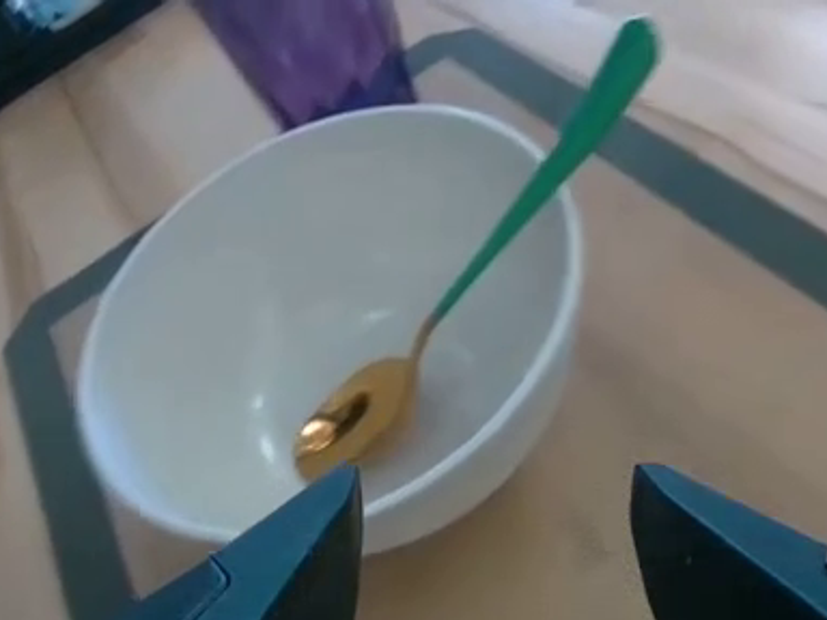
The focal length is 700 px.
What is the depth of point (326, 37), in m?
0.269
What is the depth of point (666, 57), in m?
0.316
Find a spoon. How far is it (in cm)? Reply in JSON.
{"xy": [356, 418], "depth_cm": 22.8}
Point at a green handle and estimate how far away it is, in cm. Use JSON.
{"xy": [634, 52], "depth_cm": 16.4}
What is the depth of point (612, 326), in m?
0.247
